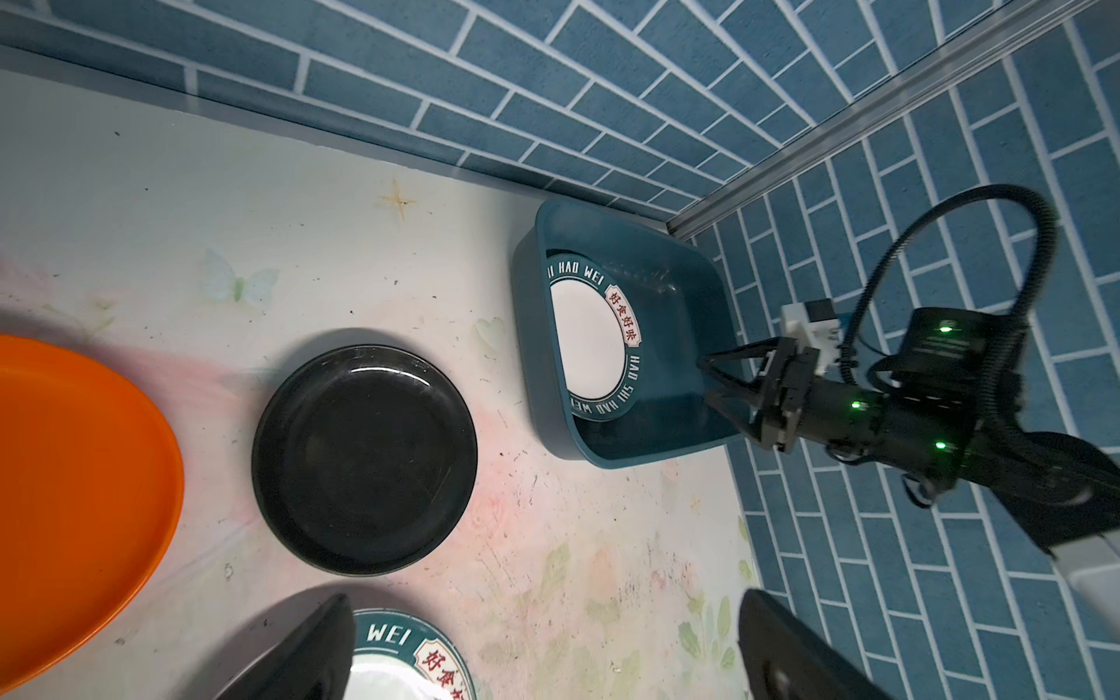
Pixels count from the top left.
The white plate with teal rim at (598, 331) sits 0.44 m from the camera.
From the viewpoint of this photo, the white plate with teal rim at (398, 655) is 0.27 m away.
